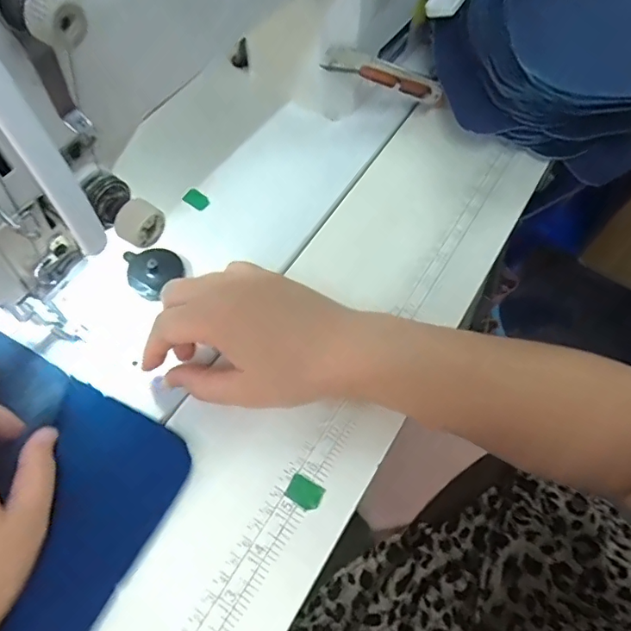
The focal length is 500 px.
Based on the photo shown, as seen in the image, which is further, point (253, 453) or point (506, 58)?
point (506, 58)

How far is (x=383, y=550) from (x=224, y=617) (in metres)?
0.23

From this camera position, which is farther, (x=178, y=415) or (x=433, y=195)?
(x=433, y=195)

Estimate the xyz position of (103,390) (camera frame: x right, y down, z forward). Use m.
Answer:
(-0.126, 0.044, 0.299)

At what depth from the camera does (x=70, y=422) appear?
0.949 ft

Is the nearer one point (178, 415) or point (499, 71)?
point (178, 415)

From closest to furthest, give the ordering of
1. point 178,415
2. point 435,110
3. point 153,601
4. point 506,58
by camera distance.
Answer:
1. point 153,601
2. point 178,415
3. point 506,58
4. point 435,110

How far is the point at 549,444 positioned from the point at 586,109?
9.42 inches

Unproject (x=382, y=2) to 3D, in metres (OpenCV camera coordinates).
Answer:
(0.050, -0.234, 0.375)

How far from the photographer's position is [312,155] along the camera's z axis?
0.42 m

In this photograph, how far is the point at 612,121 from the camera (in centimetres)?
37.5

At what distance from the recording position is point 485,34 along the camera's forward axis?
1.328 ft

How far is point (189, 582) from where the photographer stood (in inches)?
10.15

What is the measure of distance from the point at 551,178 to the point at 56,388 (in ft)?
1.38

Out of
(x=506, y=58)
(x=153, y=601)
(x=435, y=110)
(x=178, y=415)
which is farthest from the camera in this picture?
(x=435, y=110)

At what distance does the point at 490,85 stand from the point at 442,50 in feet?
0.21

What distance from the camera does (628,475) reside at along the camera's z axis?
302mm

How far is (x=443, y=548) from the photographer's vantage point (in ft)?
1.37

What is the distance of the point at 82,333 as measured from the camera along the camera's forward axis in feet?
1.06

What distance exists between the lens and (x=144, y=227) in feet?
0.69

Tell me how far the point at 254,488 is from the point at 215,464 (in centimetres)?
2.6

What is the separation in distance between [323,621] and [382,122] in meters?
0.45

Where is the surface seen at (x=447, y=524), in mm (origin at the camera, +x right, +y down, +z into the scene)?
(110, 174, 419)
